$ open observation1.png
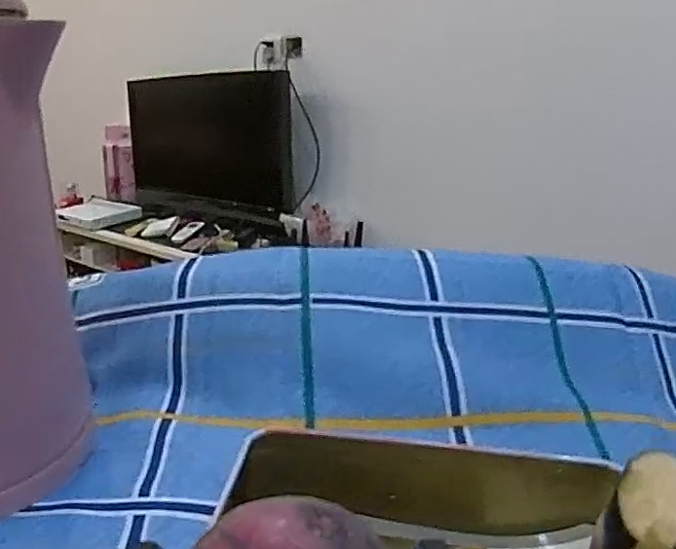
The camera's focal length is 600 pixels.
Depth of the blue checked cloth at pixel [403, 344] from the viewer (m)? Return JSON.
{"estimate_m": 0.34}

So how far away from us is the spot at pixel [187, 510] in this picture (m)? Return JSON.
{"estimate_m": 0.23}

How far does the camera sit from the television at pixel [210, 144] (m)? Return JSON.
{"estimate_m": 1.90}

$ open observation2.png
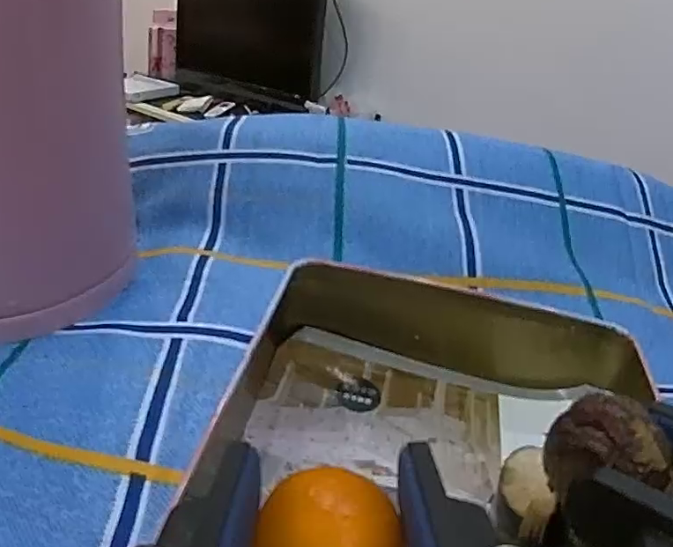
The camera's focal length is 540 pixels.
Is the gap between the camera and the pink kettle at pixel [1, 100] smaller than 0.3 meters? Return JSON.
{"estimate": true}

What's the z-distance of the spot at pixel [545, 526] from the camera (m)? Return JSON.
{"estimate_m": 0.13}

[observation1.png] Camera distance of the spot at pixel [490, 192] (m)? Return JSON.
{"estimate_m": 1.51}

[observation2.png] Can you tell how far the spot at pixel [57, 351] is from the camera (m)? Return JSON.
{"estimate_m": 0.22}

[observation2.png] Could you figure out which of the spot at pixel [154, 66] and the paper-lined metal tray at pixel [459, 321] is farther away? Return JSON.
{"estimate": "spot at pixel [154, 66]"}

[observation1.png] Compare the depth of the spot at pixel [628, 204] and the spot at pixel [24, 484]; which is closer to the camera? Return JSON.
{"estimate": "spot at pixel [24, 484]"}

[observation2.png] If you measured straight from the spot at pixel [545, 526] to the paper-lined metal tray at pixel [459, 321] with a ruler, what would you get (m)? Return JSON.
{"estimate_m": 0.11}

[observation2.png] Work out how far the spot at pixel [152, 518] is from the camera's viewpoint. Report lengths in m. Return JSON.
{"estimate_m": 0.16}

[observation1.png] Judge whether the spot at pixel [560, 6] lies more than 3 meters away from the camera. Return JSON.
{"estimate": false}

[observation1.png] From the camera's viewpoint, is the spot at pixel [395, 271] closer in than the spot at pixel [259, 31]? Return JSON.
{"estimate": true}

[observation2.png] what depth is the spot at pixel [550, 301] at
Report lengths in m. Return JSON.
{"estimate_m": 0.30}

